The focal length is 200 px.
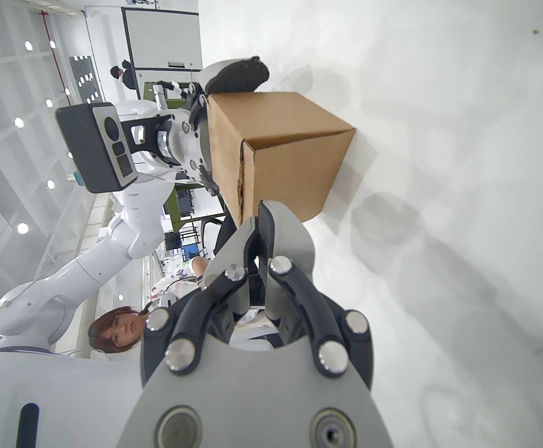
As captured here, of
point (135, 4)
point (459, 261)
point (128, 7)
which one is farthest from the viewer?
point (135, 4)

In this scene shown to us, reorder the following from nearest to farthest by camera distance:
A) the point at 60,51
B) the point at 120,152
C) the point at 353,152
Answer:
the point at 353,152 < the point at 120,152 < the point at 60,51

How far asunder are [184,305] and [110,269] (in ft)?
1.708

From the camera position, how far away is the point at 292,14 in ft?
0.534

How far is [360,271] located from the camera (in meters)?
0.160

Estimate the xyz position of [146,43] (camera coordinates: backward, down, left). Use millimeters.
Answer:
(-1151, -1043, 743)

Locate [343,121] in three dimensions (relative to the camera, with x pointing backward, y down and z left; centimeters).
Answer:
(-14.2, -6.7, -5.4)

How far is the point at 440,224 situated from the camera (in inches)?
3.85

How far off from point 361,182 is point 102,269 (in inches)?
22.19

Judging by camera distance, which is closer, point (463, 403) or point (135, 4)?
point (463, 403)

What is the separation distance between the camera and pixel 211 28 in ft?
1.166

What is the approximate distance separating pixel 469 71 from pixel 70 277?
0.658 meters

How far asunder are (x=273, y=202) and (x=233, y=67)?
111mm

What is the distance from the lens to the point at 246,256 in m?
0.099

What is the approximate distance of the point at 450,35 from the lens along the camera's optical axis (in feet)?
0.247

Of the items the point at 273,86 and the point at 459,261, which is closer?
the point at 459,261

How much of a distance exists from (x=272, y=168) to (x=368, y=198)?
0.231ft

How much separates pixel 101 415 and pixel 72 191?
6.896 m

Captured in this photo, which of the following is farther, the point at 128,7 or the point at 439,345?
the point at 128,7

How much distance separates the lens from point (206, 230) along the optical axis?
3.497 feet

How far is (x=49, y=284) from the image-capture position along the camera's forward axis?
0.401 meters

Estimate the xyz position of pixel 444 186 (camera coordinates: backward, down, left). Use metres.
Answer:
(-0.093, -0.014, -0.086)

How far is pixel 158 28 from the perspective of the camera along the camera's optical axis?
3.643 ft
